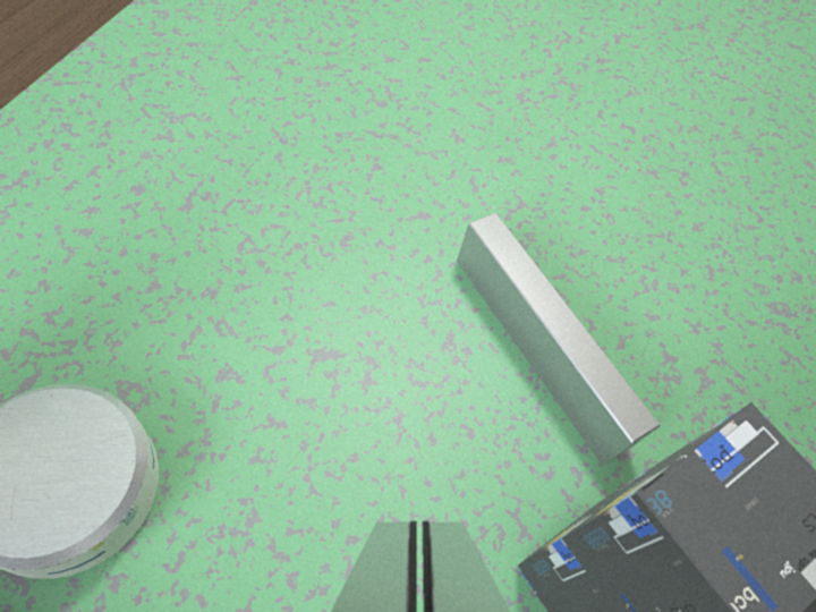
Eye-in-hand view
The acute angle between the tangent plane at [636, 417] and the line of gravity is 90°.
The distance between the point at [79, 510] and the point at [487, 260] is 24.5cm.
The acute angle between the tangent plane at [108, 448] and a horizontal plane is 0°.
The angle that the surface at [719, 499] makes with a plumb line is 90°.
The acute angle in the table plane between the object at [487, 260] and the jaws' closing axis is 60°.
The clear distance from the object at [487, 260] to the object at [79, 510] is 20.7cm.
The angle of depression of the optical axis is 59°.
